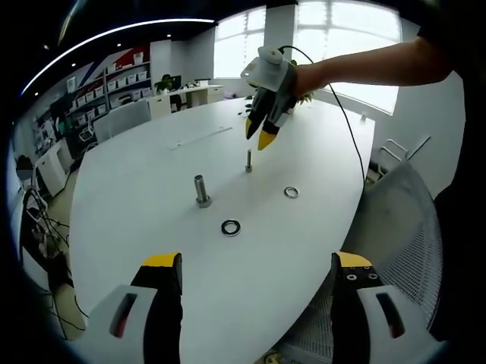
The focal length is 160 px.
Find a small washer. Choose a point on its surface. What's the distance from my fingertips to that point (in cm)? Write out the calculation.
Where the fingertips would meet: pixel (256, 260), depth ≈ 11.6 cm
Small washer: pixel (226, 223), depth ≈ 28.6 cm
Forward = object depth - fingertip depth = 28.6 - 11.6 = 17.0 cm
Right of the fingertips ≈ -5.0 cm
Down from the fingertips ≈ 1.0 cm
Total distance = √(forward² + right² + down²) = √(17.0² + (-5.0)² + 1.0²) = 17.7 cm
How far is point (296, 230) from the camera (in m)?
0.277
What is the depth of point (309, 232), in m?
0.274
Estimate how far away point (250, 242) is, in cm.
25.8
